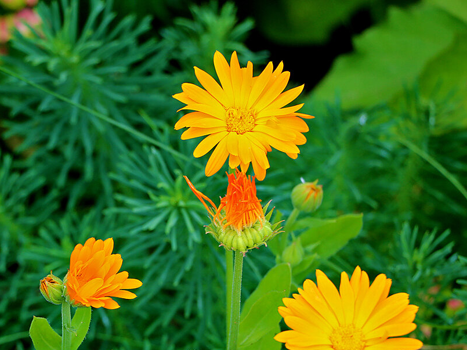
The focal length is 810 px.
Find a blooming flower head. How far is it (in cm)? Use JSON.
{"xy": [350, 329], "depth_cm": 26.7}
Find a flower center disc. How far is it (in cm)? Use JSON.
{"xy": [347, 340], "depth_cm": 26.4}
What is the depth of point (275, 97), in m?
0.275
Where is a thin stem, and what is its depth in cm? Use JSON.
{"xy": [76, 104], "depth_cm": 32.6}
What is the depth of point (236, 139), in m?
0.270
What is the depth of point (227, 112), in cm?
27.8
